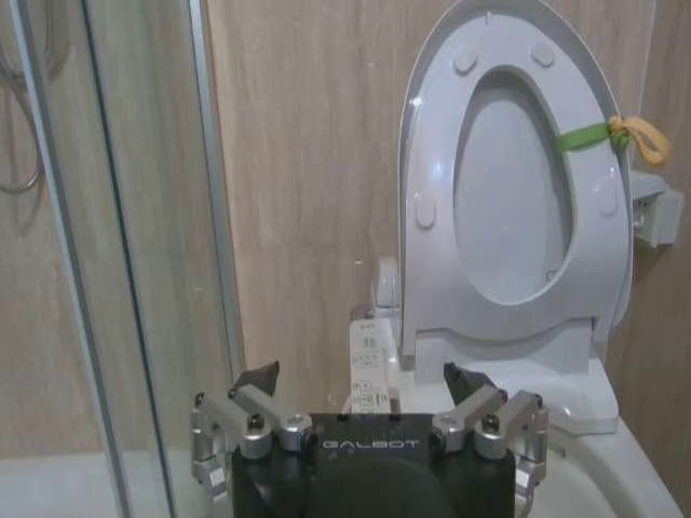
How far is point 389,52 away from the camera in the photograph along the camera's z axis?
77.6 cm

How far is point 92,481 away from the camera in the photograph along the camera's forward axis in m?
0.998

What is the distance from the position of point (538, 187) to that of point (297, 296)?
552 millimetres

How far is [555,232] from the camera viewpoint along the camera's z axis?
0.577m

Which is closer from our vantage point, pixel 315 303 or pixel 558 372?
pixel 558 372

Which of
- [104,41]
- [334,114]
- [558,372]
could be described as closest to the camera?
[104,41]

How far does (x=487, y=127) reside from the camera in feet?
1.940

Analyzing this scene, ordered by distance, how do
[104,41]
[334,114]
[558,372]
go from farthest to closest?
[334,114]
[558,372]
[104,41]

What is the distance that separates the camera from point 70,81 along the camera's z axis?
41.7cm

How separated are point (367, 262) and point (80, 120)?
59.9 cm

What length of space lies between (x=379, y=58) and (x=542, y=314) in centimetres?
52.1

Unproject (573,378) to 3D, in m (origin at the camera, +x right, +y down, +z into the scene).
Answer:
(0.364, 0.135, 0.556)

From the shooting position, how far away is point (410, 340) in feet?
1.894

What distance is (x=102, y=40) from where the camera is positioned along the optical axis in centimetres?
44.6

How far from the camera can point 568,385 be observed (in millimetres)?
550

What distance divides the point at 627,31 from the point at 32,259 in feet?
4.908

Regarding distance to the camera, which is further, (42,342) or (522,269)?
(42,342)

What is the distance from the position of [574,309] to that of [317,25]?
0.660 m

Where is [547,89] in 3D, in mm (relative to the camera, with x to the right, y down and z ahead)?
(328, -217, 565)

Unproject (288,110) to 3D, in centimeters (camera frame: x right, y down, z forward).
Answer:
(-13.5, -26.9, 80.5)

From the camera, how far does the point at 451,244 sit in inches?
22.12

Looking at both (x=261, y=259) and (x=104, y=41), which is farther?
(x=261, y=259)

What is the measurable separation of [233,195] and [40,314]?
2.076 ft
